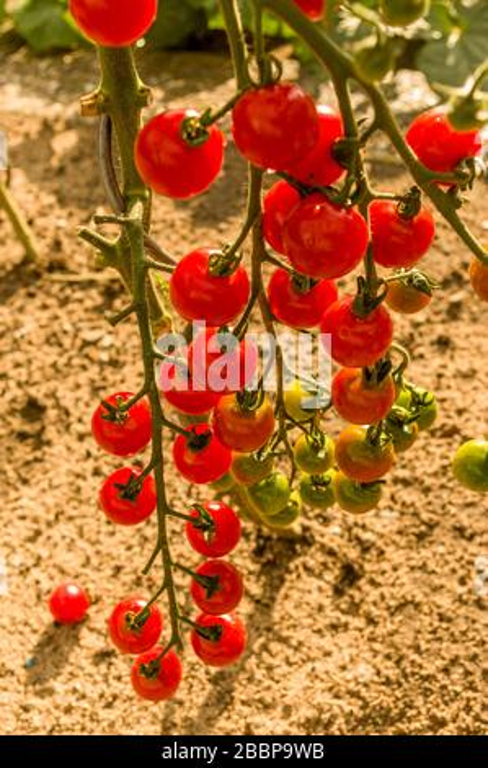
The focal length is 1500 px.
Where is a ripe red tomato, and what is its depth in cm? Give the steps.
Location: (178, 156)
Endpoints: (139, 133), (216, 177)
Size in pixels = √((216 - 139)² + (177 - 133)²) = 89 px
True size ≈ 2.8 cm
Depth = focal length · true size / size in pixels = 1500 · 2.8 / 89 = 47.2 cm
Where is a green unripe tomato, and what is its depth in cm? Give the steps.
Location: (356, 494)
Endpoints: (335, 487), (379, 502)
Size in pixels = √((379 - 335)² + (502 - 487)²) = 46 px
True size ≈ 1.9 cm
Depth = focal length · true size / size in pixels = 1500 · 1.9 / 46 = 62.0 cm
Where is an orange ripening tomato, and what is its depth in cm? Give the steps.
Location: (361, 396)
Endpoints: (332, 388), (392, 406)
Size in pixels = √((392 - 332)² + (406 - 388)²) = 63 px
True size ≈ 2.2 cm
Depth = focal length · true size / size in pixels = 1500 · 2.2 / 63 = 52.4 cm
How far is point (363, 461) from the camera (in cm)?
56.6
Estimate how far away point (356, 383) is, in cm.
52.7
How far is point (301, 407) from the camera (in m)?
0.624
